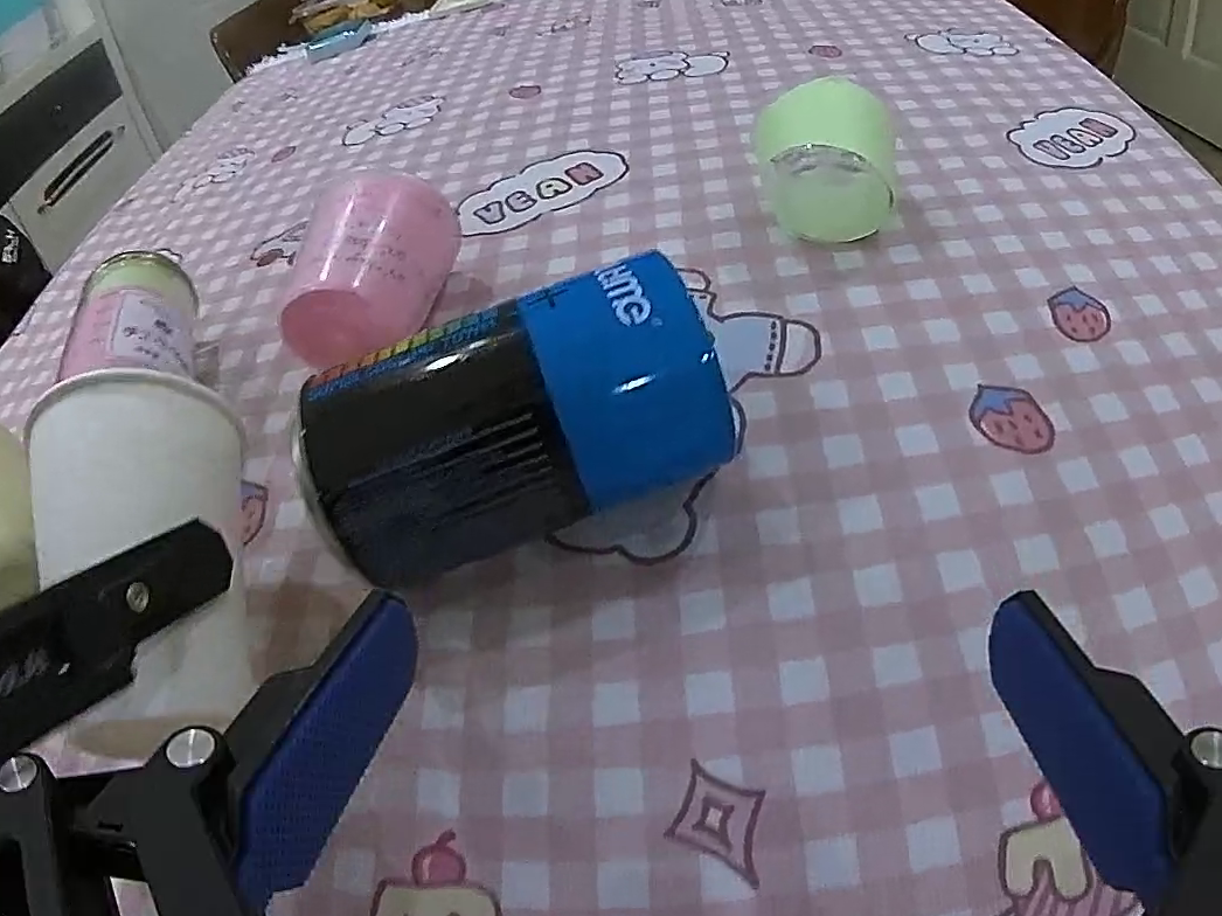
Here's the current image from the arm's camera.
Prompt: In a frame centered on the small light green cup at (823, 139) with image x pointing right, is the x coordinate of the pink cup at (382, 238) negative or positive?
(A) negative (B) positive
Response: A

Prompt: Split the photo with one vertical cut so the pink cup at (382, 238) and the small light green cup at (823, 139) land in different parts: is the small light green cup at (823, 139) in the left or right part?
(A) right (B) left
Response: A

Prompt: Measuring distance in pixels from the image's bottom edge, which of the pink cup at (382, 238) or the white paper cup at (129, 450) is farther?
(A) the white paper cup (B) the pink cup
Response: B

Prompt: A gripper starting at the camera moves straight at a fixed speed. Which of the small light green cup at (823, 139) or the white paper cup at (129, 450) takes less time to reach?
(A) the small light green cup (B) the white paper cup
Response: B

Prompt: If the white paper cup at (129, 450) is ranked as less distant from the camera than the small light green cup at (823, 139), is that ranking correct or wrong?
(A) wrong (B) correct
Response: B

